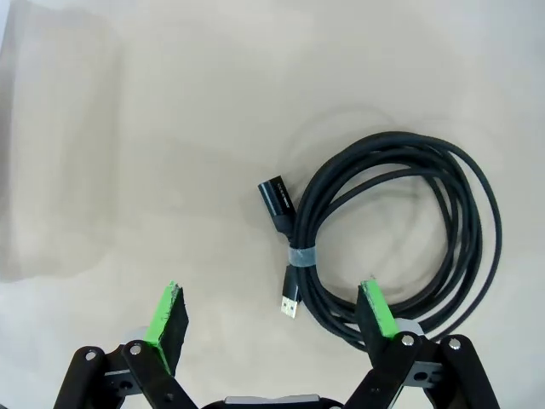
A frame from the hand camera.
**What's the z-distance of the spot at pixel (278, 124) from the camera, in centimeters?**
18.2 cm

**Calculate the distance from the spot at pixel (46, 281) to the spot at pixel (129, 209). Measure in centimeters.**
11.6 cm

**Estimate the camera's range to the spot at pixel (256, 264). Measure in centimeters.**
19.9 cm

